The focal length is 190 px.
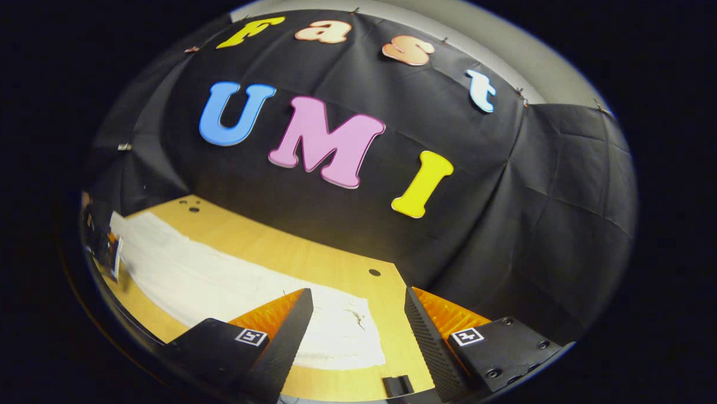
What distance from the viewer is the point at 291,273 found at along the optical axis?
53.7 cm

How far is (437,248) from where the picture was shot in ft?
2.81

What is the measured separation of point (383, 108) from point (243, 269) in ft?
2.57

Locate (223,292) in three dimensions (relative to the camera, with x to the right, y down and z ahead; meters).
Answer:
(-0.335, 0.246, 0.318)

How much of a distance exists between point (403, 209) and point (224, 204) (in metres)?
0.81

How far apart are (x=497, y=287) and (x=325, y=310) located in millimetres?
829

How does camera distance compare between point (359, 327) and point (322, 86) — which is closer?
point (359, 327)

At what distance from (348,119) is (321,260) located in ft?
2.00

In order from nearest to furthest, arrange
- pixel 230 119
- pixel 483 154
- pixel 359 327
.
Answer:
pixel 359 327, pixel 230 119, pixel 483 154

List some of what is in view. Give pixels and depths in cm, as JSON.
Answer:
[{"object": "trousers", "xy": [217, 281], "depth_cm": 34.5}]

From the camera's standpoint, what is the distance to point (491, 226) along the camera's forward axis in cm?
74.7

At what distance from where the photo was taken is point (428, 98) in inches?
24.56

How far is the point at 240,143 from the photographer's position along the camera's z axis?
600 millimetres

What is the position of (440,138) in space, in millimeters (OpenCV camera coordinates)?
(335, -301, 682)

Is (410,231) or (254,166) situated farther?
(410,231)

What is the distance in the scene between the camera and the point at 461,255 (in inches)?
31.42

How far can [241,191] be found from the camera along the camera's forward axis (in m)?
0.69

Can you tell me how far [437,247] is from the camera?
0.85 metres
